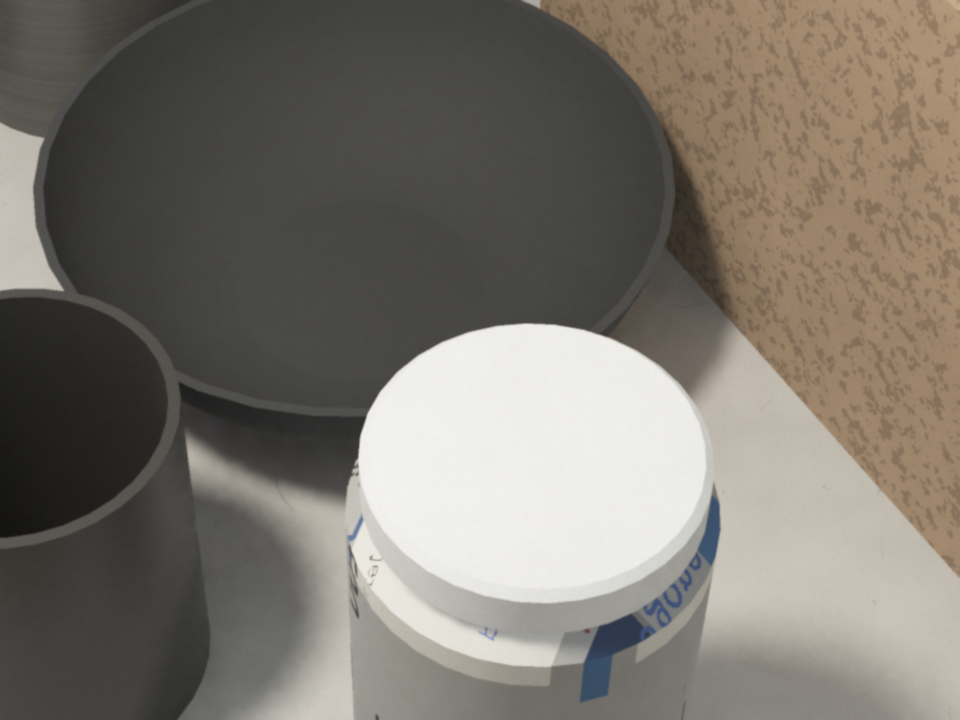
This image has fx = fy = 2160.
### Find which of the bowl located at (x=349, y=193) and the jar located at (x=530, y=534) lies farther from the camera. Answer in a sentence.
The farther one is the bowl.

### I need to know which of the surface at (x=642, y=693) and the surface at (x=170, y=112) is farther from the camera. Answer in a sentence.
The surface at (x=170, y=112) is deeper.

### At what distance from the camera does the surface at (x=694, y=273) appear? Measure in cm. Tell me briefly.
68.6 cm from the camera.

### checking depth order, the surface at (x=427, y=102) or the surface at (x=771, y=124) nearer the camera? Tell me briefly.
the surface at (x=771, y=124)

